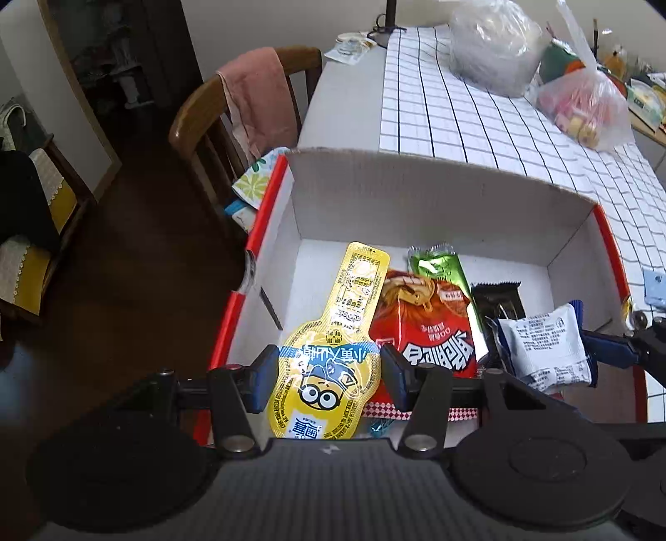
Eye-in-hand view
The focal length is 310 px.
Operator: Distance of the pink cloth at (258, 104) relative to the red-and-white cardboard box at (416, 195) (inches)?
Robot: 20.1
Operator: Distance of pixel (367, 137) relative to pixel (130, 50) (inches)?
Robot: 108.3
Operator: Distance of pixel (466, 230) relative to pixel (167, 337) (inches)?
Robot: 42.5
